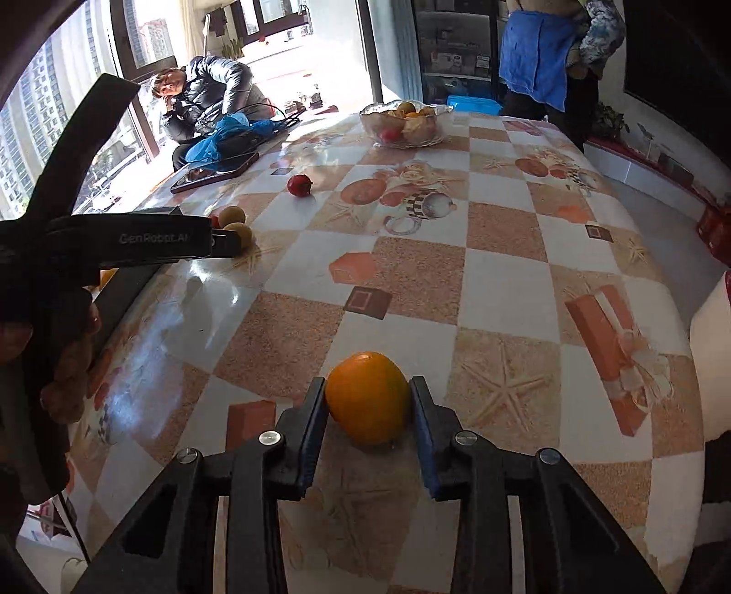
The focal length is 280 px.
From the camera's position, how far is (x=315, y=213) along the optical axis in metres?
0.230

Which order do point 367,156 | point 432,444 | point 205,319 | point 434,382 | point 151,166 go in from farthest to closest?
point 151,166
point 367,156
point 205,319
point 434,382
point 432,444

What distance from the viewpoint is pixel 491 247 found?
0.592 feet

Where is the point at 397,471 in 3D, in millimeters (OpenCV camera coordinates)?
(12, 68, 106)

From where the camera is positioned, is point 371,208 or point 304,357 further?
point 371,208

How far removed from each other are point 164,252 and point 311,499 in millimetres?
124

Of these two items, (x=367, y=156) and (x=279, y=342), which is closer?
(x=279, y=342)

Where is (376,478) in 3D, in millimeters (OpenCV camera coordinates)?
(3, 71, 105)

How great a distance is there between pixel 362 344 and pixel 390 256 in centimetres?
6.8

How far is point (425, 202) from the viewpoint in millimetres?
221

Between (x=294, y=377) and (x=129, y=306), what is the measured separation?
0.664 ft

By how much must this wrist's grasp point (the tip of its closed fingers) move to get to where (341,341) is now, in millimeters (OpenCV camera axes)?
(-16, -21, 20)

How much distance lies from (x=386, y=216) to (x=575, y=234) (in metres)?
0.160

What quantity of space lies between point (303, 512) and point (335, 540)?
1.9cm

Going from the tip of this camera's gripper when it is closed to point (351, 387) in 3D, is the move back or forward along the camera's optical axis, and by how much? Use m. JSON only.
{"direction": "back", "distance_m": 0.032}

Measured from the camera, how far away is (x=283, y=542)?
8.8cm

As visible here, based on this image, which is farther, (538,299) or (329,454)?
(538,299)

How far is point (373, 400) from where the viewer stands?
0.096m

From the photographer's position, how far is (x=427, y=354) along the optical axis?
0.138 meters

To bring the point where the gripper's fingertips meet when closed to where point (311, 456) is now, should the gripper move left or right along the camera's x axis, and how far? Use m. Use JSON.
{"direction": "left", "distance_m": 0.018}

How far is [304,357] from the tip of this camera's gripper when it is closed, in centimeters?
4.1

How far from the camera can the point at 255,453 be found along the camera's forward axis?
63 mm

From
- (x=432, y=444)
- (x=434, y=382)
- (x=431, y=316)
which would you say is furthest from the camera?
(x=431, y=316)

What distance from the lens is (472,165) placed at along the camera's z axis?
0.865ft

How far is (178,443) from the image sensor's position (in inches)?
4.69

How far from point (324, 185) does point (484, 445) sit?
0.878ft

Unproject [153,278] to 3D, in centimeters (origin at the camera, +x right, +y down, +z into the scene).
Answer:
(-21.0, -3.3, 21.6)
